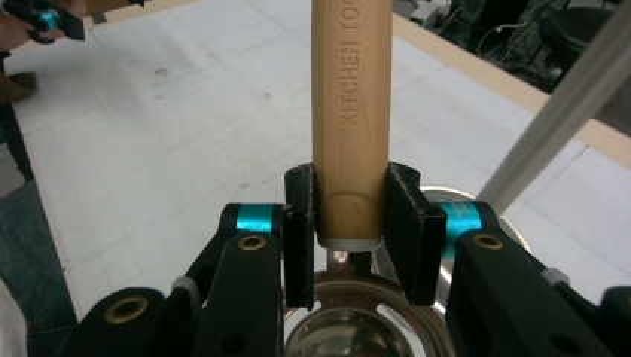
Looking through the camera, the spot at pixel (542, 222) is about 29.9cm away.
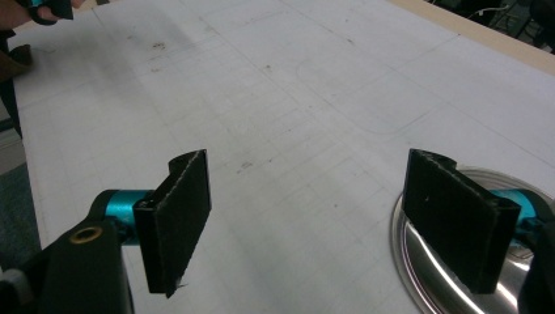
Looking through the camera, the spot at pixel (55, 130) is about 28.5cm away.
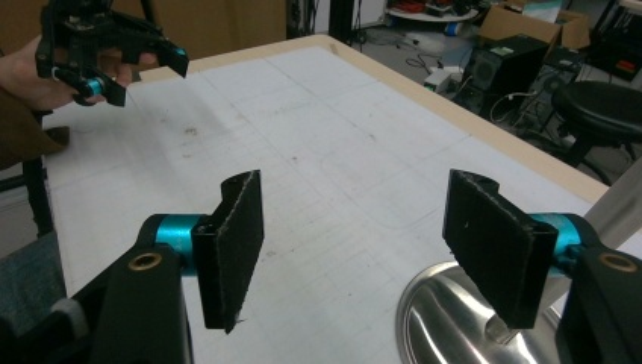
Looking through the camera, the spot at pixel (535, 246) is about 6.7cm away.
